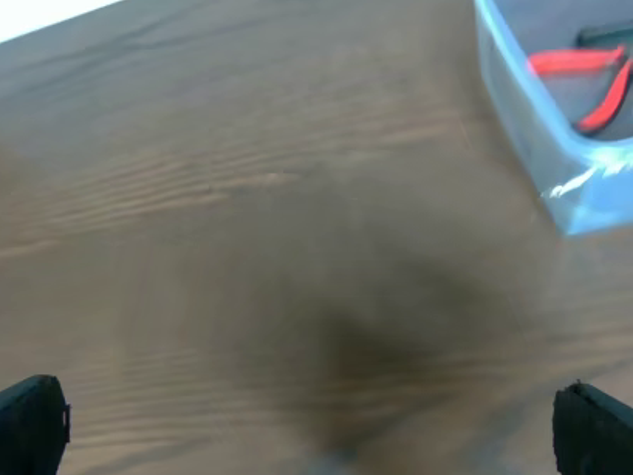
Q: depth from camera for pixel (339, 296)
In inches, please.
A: ~13.1 inches.
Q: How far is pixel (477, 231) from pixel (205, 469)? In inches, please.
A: ~8.9 inches.
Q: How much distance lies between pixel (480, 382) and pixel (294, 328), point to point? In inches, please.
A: ~4.6 inches.
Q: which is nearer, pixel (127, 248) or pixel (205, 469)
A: Pixel (205, 469).
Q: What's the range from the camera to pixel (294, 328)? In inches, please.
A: ~12.9 inches.
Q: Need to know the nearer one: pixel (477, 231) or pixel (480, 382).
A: Pixel (480, 382).
